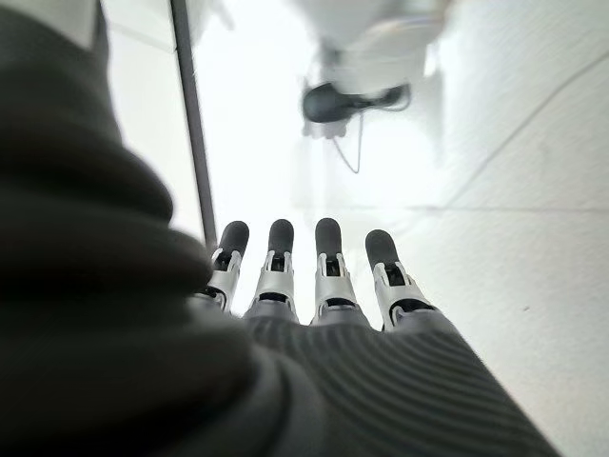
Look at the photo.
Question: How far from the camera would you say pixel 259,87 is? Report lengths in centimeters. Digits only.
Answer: 56.3

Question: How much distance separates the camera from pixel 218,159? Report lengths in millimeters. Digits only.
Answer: 625

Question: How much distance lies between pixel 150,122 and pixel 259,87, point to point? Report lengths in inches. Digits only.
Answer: 8.7

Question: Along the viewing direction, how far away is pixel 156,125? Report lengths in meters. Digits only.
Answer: 0.502

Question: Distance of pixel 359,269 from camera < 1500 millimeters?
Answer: yep

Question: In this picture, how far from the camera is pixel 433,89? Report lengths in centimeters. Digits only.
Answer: 49.3

